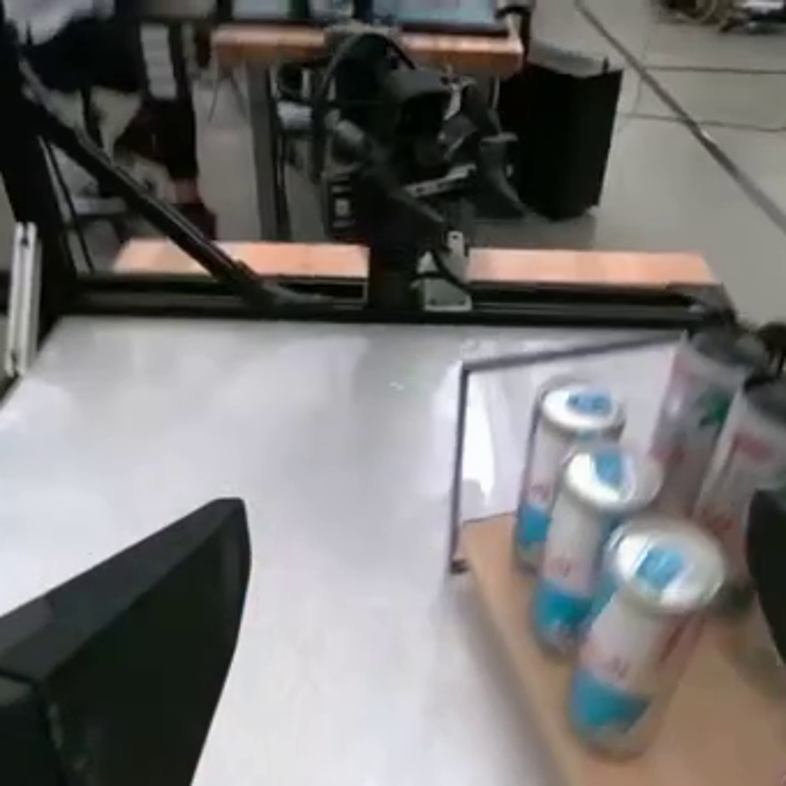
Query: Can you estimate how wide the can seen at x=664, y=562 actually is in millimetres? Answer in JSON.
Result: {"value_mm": 48}
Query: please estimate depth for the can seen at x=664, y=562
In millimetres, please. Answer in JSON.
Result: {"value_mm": 341}
